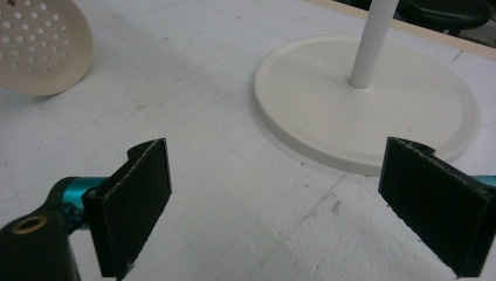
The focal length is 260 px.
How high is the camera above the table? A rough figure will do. 16 cm
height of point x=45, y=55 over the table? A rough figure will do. 3 cm
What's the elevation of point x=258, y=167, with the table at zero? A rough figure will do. 0 cm
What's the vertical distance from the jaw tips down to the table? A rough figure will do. 7 cm
